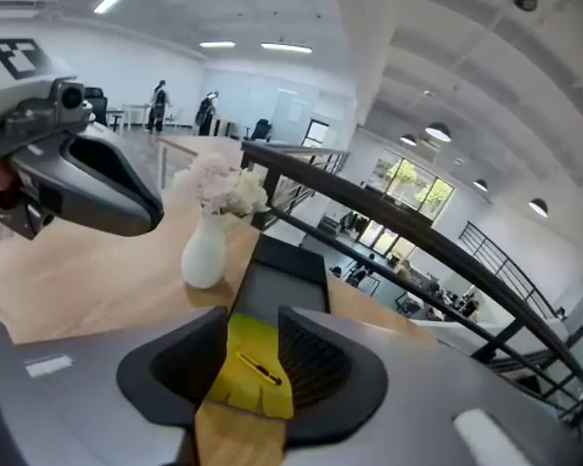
Question: If I'm looking through this camera, how far away is the surface at [102, 104] (centimeters)? Number only.
Answer: 137

Question: Is the surface at [354, 196] less than 40cm away from where the picture was taken? (yes/no)
Answer: no

Question: At what distance from the camera does the surface at [280, 59] appear (centimeters)? Number only.
Answer: 393

Question: What distance is the surface at [245, 192] from the camera at (centimeters)? Number only.
Answer: 27

